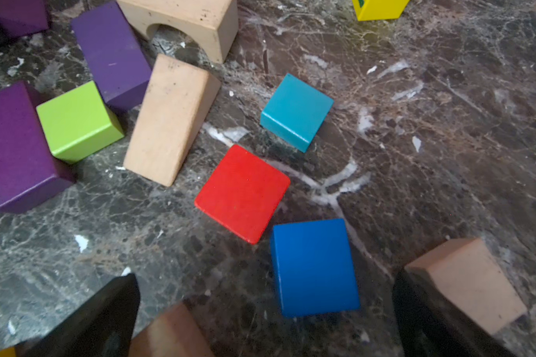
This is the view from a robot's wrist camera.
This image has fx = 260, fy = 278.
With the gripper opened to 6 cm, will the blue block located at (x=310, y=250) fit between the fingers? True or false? true
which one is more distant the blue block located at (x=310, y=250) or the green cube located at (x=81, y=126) Looks like the green cube.
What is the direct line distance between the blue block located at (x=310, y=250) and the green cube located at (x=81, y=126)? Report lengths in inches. Close to 4.8 in.
